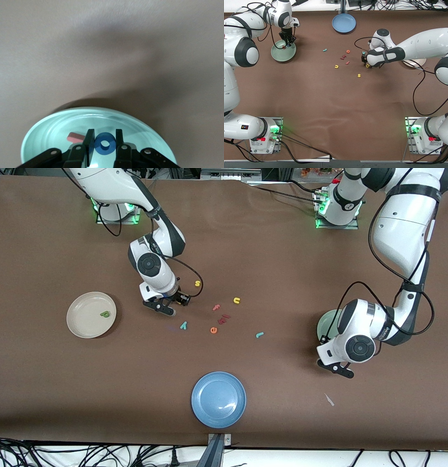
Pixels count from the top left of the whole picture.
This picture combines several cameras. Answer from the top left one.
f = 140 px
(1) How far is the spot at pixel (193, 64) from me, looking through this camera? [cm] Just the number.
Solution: 13.8
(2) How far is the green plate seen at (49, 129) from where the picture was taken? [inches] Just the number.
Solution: 6.8
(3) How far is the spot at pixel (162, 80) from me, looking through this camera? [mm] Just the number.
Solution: 147
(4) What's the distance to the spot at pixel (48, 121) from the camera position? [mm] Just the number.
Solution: 159
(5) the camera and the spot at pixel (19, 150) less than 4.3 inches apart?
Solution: No.
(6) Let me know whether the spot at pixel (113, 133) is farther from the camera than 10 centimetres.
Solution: Yes.
